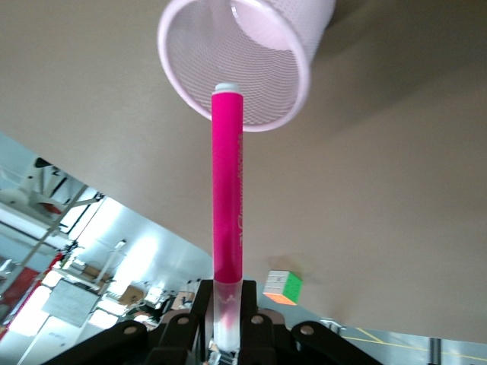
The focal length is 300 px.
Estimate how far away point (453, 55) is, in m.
0.202
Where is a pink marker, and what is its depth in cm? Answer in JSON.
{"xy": [227, 99], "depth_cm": 12.7}
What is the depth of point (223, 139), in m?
0.131
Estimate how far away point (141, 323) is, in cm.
11.3
